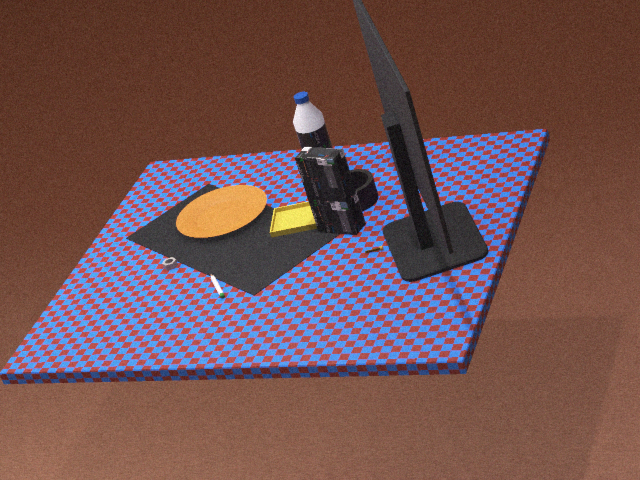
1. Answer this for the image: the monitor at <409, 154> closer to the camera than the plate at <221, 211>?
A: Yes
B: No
A: Yes
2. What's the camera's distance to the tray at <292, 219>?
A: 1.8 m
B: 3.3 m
B: 3.3 m
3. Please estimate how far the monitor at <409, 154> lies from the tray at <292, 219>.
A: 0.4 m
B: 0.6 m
A: 0.4 m
